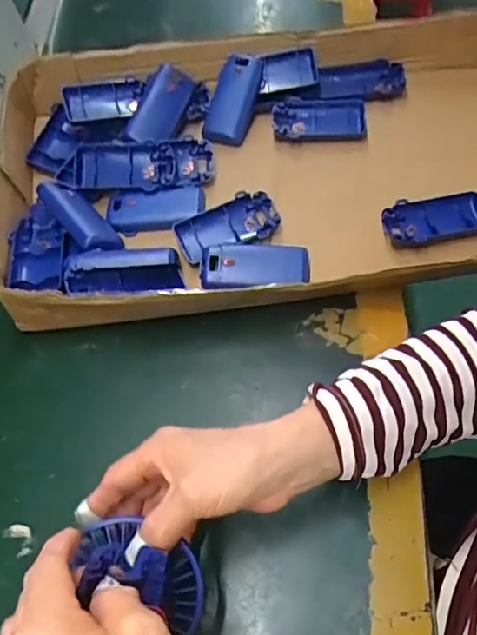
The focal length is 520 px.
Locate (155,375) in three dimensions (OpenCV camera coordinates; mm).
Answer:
(-66, 50, 423)

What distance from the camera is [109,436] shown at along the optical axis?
402 mm

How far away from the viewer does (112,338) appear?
1.495 ft

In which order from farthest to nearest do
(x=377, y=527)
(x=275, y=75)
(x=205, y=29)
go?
(x=205, y=29), (x=275, y=75), (x=377, y=527)

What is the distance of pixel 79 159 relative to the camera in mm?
558

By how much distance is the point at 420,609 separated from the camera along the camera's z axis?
30.5 cm

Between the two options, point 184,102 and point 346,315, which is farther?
point 184,102

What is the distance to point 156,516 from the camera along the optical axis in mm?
265

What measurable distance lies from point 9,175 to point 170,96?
0.183 meters

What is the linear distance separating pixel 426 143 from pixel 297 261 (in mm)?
224

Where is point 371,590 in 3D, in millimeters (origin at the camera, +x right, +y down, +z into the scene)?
(89, 184, 316)

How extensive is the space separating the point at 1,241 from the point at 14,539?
25.4 centimetres

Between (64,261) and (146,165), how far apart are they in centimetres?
15.2

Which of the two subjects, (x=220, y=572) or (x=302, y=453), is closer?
(x=302, y=453)

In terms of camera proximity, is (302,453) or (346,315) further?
(346,315)

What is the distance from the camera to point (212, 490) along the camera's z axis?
261mm

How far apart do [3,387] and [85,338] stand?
0.078 metres

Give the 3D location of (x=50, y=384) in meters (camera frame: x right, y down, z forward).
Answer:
(-0.155, 0.058, 0.437)

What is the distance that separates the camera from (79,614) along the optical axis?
0.195m

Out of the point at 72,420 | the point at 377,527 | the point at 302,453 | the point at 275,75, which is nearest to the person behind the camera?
the point at 302,453

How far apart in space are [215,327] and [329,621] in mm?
248

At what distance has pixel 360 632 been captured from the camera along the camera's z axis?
0.991 feet

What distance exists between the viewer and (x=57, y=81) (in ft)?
2.010
